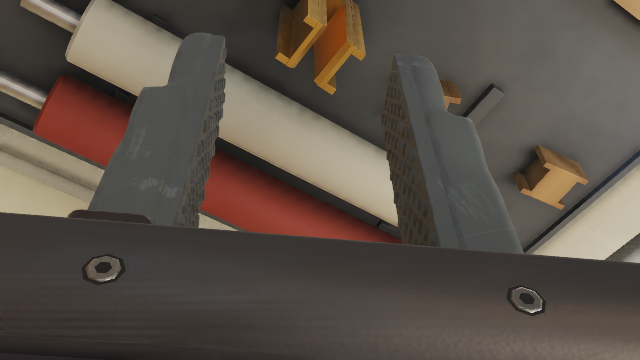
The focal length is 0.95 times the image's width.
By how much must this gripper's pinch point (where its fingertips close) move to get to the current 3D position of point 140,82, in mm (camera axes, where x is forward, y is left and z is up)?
(200, 102, 31)

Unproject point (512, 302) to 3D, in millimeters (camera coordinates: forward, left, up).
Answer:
(74, -23, -15)

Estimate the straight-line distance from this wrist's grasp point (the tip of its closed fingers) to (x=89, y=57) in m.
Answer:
0.233

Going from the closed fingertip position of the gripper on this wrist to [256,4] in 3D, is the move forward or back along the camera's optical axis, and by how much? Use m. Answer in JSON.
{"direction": "forward", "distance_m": 0.216}

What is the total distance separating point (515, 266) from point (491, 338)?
0.044ft

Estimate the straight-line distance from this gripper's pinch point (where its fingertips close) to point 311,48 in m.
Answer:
0.242

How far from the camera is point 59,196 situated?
0.455 metres

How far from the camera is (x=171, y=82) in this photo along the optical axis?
0.434ft

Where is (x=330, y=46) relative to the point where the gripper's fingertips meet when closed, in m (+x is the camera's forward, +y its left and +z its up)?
(0.180, -0.009, 0.048)

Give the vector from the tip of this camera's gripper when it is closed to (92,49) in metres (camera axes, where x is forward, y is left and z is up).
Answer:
(0.187, 0.126, 0.047)

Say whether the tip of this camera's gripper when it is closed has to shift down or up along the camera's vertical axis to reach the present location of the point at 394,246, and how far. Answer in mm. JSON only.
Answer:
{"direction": "down", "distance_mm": 35}

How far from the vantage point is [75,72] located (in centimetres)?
40.6

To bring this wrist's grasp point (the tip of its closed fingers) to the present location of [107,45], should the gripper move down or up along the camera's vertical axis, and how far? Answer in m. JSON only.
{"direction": "up", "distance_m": 0.050}

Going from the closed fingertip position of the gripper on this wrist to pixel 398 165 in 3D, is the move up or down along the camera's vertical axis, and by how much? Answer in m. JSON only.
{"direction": "down", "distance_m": 0.024}

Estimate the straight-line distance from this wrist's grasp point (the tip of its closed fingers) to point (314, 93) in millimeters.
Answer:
257

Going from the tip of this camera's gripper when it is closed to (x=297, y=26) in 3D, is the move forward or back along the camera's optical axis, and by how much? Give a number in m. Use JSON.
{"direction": "forward", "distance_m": 0.185}

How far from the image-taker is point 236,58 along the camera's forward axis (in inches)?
15.75

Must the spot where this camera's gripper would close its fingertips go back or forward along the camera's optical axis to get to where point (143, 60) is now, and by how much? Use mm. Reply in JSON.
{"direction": "forward", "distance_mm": 194}

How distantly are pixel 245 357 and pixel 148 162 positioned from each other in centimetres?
5.3
